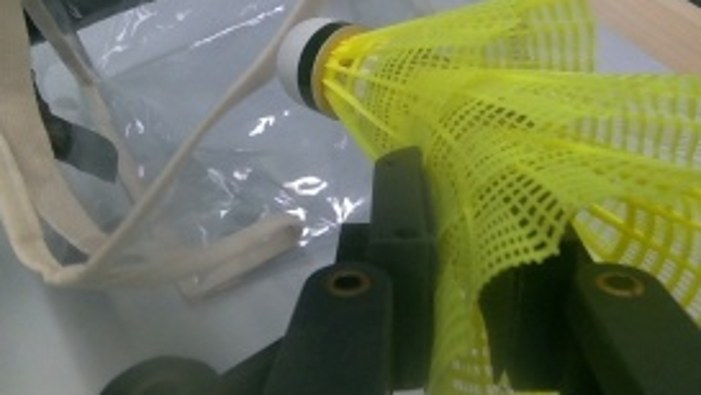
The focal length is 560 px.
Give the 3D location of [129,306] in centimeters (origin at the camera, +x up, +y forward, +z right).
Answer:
(-5.9, 31.8, -11.9)

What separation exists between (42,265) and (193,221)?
0.489 ft

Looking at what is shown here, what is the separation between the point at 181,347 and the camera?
0.991 feet

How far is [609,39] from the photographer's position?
392 mm

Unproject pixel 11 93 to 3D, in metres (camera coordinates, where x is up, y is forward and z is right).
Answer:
(0.046, 0.253, -0.147)

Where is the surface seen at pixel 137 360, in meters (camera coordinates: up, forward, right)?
(-0.083, 0.301, -0.108)

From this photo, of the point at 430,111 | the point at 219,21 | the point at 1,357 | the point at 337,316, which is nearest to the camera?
the point at 337,316

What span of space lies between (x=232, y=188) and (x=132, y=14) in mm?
212

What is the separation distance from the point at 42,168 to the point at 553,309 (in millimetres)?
235

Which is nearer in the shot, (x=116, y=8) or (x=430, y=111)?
(x=430, y=111)

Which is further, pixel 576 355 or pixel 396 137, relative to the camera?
pixel 396 137

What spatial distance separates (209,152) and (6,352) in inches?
5.95

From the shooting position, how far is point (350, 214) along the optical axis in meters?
0.333

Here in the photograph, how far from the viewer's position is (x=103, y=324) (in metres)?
0.314

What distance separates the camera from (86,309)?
32.0 centimetres

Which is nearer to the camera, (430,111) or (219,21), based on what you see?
(430,111)

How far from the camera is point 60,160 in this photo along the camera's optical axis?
0.930 ft

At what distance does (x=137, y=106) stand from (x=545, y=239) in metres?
0.375

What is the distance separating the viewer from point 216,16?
44.8cm

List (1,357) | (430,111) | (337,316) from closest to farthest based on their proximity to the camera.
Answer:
(337,316) < (430,111) < (1,357)

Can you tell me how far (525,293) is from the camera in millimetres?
74

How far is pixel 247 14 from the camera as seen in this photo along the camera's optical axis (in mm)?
446
